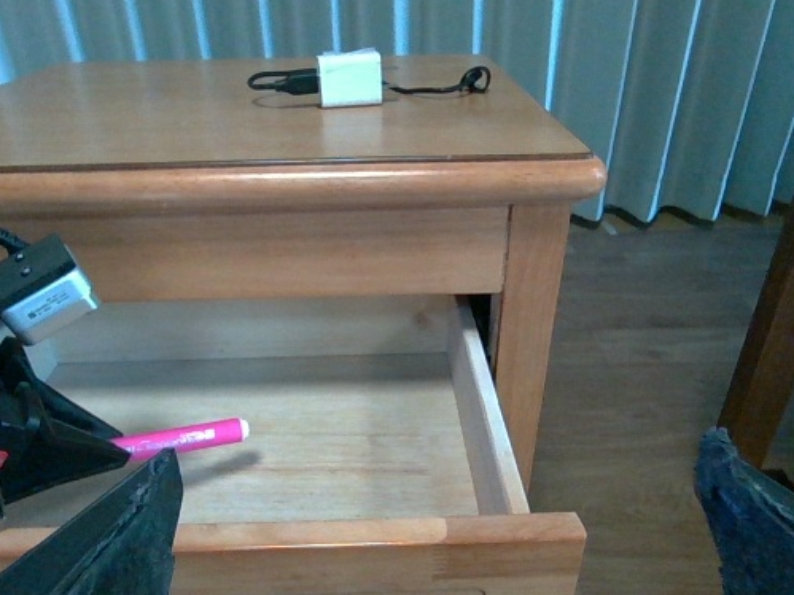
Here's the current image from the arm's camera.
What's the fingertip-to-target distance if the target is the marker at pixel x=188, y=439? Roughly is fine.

31 centimetres.

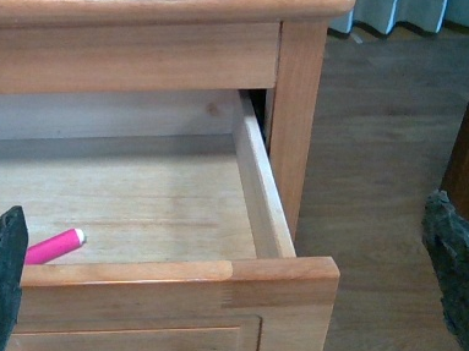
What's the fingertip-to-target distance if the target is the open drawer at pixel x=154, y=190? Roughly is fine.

36 centimetres.

